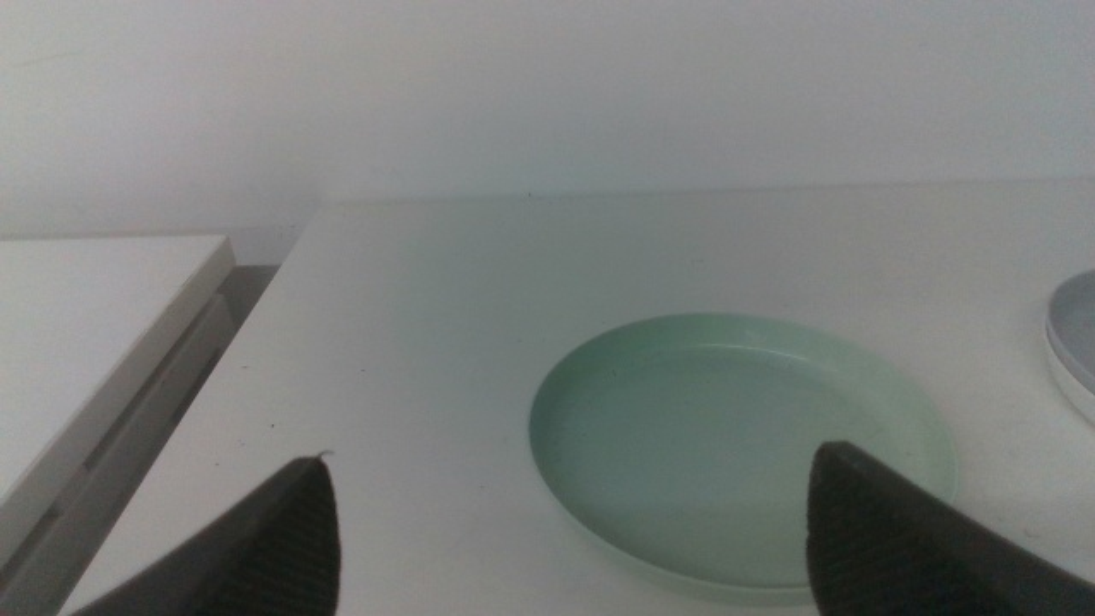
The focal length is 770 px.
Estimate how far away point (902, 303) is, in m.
0.474
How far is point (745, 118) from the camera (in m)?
0.598
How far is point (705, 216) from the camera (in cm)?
59.3
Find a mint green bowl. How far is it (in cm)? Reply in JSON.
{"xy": [690, 408], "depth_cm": 39.6}
